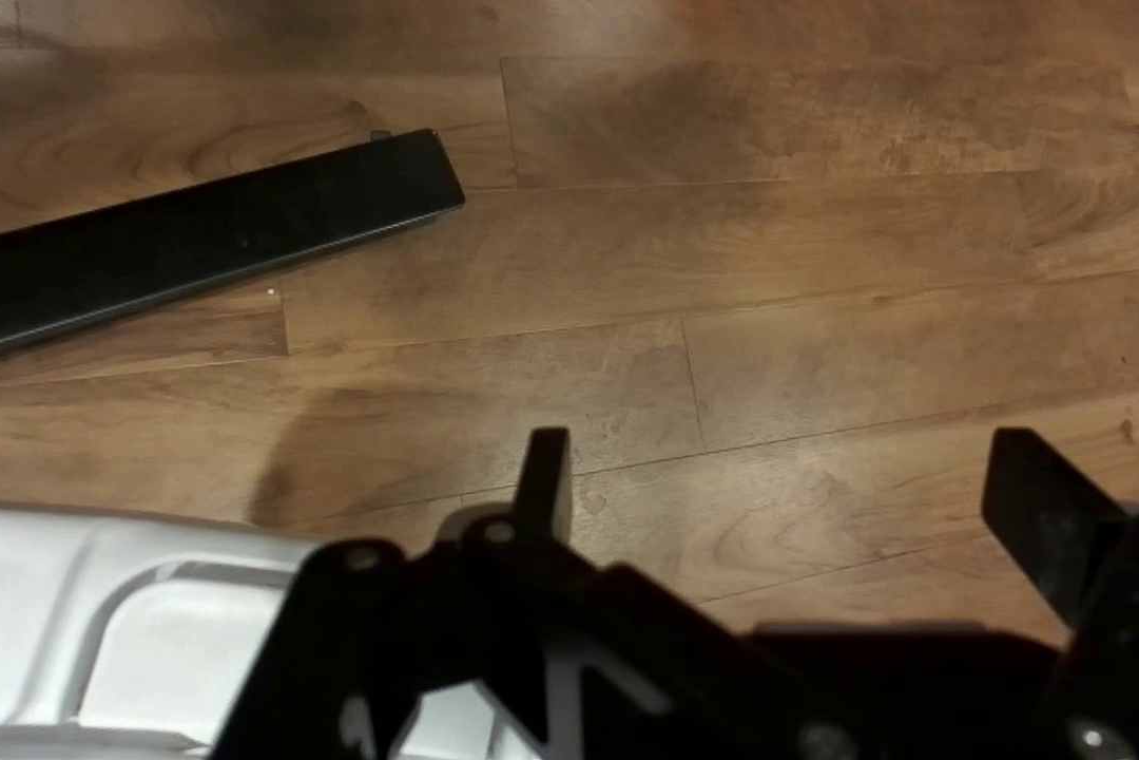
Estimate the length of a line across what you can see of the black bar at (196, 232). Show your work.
Physical size ≈ 8.4 cm
Endpoints: (183, 189), (214, 287)
Size in pixels = √((214 − 183)² + (287 − 189)²) = 103 px
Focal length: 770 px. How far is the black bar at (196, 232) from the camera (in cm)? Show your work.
Distance from the camera = focal length × physical size ÷ size in pixels = 770 × 8.4 ÷ 103 = 62.8 cm
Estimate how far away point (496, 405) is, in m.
0.768
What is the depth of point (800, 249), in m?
0.902
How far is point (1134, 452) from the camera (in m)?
1.008
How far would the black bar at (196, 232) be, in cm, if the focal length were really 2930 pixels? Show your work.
Distance from the camera = focal length × physical size ÷ size in pixels = 2930 × 8.4 ÷ 103 = 239.0 cm
